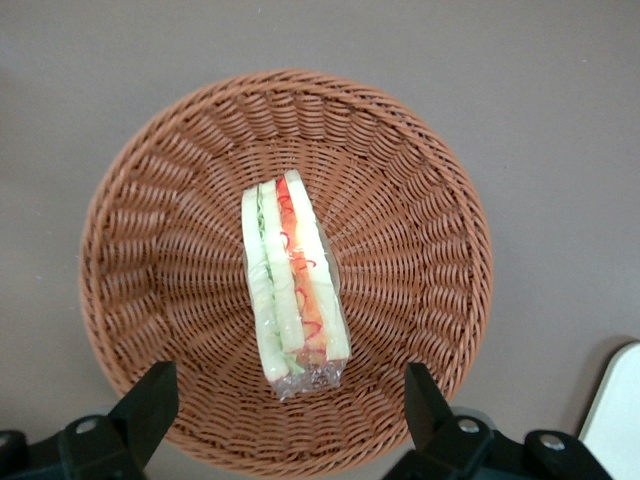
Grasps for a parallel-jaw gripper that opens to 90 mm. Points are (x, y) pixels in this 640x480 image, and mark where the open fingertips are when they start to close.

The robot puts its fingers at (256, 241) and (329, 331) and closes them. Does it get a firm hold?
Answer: No

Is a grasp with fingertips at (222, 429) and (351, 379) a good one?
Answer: No

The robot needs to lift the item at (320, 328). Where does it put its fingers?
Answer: [[232, 291], [346, 253]]

